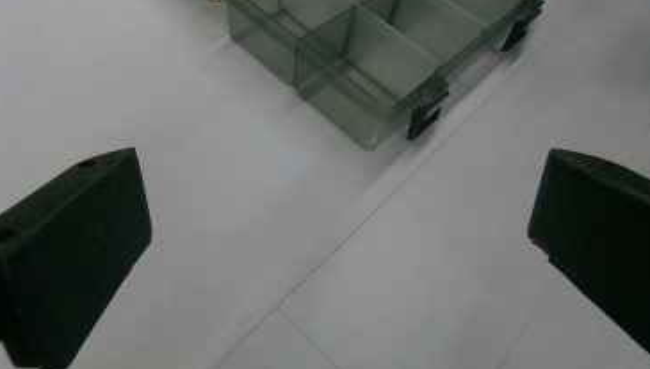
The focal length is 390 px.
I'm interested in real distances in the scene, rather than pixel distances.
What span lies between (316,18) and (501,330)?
0.214 metres

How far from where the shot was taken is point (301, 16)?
0.267 meters

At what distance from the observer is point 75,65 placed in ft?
0.752

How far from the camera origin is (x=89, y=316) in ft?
0.221

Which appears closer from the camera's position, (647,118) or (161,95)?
(161,95)

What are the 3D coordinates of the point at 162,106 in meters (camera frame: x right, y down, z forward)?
(-0.095, -0.046, 0.224)

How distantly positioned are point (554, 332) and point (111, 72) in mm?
283

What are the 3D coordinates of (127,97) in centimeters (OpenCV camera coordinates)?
(-11.6, -5.1, 22.3)

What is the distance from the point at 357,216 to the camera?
0.206 metres

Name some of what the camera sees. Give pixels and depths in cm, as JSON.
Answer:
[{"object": "box", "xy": [381, 56], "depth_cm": 23.7}]

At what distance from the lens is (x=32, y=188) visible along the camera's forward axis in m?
0.187

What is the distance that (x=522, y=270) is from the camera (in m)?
0.205

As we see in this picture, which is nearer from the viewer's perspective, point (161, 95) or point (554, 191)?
point (554, 191)

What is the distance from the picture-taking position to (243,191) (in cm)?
20.4

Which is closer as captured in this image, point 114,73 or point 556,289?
point 556,289

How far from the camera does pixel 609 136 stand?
0.866 feet

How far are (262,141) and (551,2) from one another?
28.1cm

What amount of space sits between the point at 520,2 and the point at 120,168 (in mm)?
262
